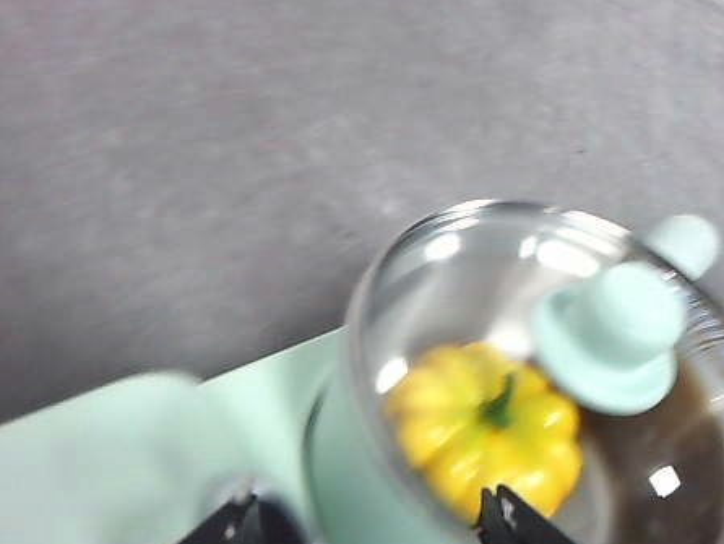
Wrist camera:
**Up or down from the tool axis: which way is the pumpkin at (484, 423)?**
down

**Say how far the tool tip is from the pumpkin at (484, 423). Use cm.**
~14.2 cm

